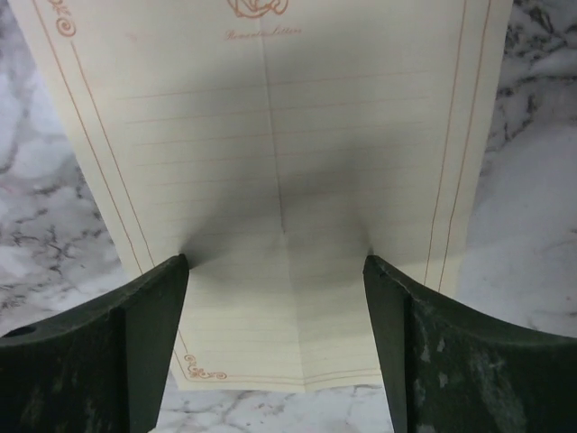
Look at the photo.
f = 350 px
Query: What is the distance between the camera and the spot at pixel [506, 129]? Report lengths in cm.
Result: approx. 12.2 cm
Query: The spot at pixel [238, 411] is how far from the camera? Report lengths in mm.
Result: approx. 214 mm
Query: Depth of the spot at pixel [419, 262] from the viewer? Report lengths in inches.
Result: approx. 6.0 in
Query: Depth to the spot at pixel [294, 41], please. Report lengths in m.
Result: approx. 0.108 m
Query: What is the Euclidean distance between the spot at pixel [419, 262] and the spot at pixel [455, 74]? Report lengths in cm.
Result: approx. 7.7 cm
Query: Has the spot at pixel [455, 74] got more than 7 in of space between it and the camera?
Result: no
